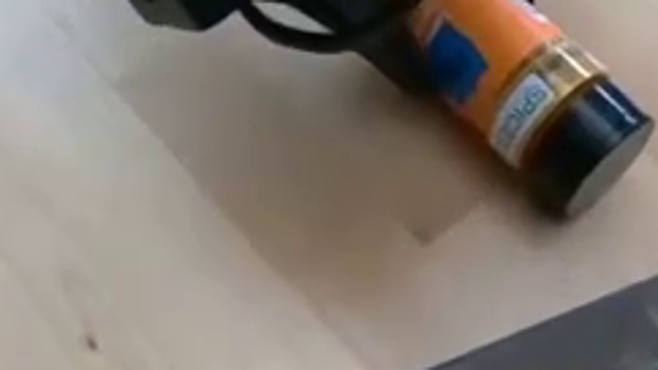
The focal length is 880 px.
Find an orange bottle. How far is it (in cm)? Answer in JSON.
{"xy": [517, 77], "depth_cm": 29.4}
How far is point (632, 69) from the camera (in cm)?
36.3
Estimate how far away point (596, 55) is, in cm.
36.4
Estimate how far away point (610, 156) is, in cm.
29.2
